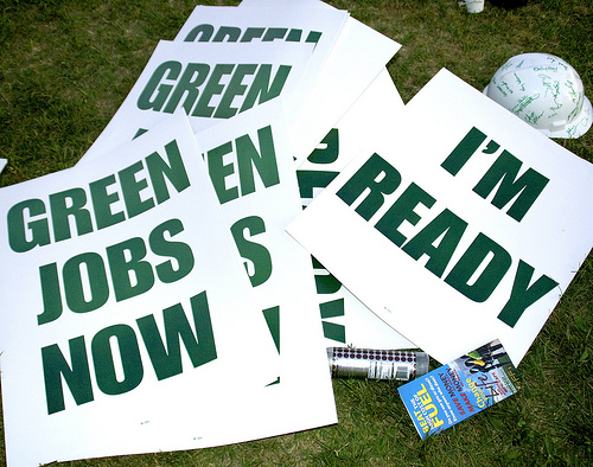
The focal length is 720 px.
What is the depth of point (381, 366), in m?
1.351
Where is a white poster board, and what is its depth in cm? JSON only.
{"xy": [316, 178], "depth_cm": 153.7}
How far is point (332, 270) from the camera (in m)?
1.423
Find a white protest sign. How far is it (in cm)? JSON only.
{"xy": [274, 261], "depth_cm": 142.2}
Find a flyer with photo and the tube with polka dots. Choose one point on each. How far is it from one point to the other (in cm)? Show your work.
Flyer with photo: at (460, 389), depth ≈ 131.1 cm
Tube with polka dots: at (376, 363), depth ≈ 135.2 cm
Gap in the image plane ≈ 15.4 cm
Depth gap = 135.2 − 131.1 = 4.1 cm
Straight-line distance = √(gap in the image plane² + depth gap²) = √(15.4² + 4.1²) = 15.9 cm
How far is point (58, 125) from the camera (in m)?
1.746
